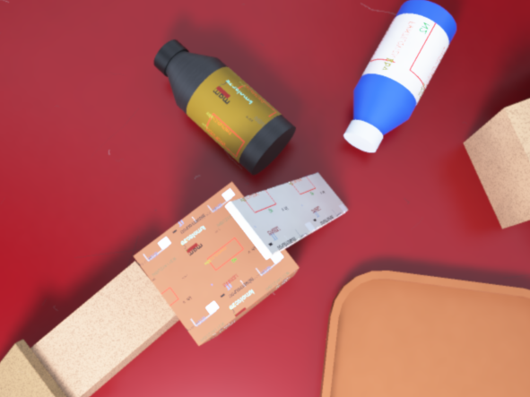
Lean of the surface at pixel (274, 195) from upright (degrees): 32
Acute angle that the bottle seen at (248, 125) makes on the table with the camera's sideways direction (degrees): 43
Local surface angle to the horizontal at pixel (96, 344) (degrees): 0
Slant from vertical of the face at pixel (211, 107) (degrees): 61
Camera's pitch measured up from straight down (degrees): 11
